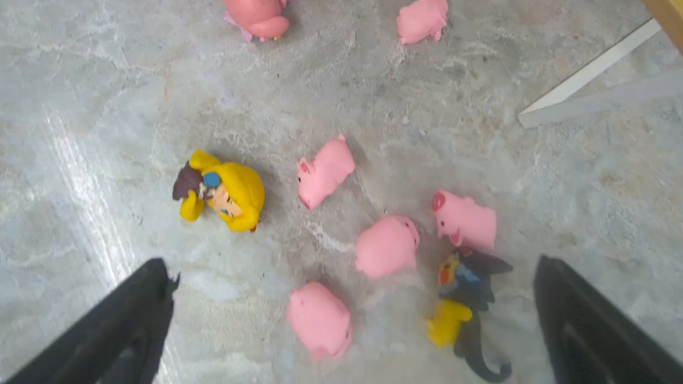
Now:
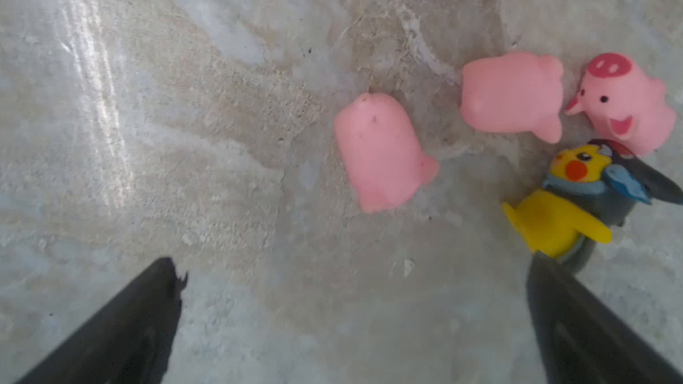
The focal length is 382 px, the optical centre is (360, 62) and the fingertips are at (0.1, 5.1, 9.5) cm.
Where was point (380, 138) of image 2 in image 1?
[309, 313]
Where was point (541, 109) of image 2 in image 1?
[399, 251]
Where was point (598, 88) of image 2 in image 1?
[438, 218]
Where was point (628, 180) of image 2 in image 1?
[464, 271]
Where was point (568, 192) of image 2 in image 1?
[445, 294]
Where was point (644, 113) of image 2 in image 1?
[464, 222]
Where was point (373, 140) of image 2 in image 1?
[305, 316]
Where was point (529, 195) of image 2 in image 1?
[436, 306]
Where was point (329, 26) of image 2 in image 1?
[270, 255]
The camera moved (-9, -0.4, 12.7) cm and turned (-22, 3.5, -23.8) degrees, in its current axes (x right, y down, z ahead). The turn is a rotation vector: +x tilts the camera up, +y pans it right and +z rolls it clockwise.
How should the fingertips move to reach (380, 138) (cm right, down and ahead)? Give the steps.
In image 1: (309, 313)
Lens distortion: small
With the camera's turn undone = (309, 313) rotated by (22, -3.5, 23.8) degrees = (237, 105)
Shift in x = 237 - 380 = -143 px
Pixels from centre = 237 - 360 = -123 px
Depth = (focal length * move right - pixels from centre * move ahead) / shift = (382 * (-9) - (-123) * 12.7) / (-143) = (-3438 - (-1562.1)) / (-143) = -1875.9 / (-143) = 13.1 cm
Right of the camera ≈ 0.7 cm
Down from the camera ≈ 2.4 cm
From the fingertips = (right, down, depth) - fingertips = (0.7, 2.4, 13.1) - (0.1, 5.1, 9.5) = (0.6, -2.7, 3.6) cm
Between the fingers? no
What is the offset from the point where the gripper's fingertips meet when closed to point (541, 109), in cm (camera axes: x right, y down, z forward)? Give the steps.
In image 1: (399, 251)
Lens distortion: small
With the camera's turn undone = (399, 251) rotated by (22, -3.5, 23.8) degrees = (330, 90)
Shift in x = 330 - 541 = -211 px
Pixels from centre = 330 - 360 = -30 px
Depth = (focal length * move right - pixels from centre * move ahead) / shift = (382 * (-9) - (-30) * 12.7) / (-211) = (-3438 - (-381)) / (-211) = -3057 / (-211) = 14.5 cm
Right of the camera = (x - centre x) * depth / focal length = (541 - 360) * 14.5 / 382 = 6.9 cm
Down from the camera = (y - centre y) * depth / focal length = (109 - 62) * 14.5 / 382 = 1.8 cm
From the fingertips = (right, down, depth) - fingertips = (6.9, 1.8, 14.5) - (0.1, 5.1, 9.5) = (6.8, -3.3, 5.0) cm
Between the fingers? no
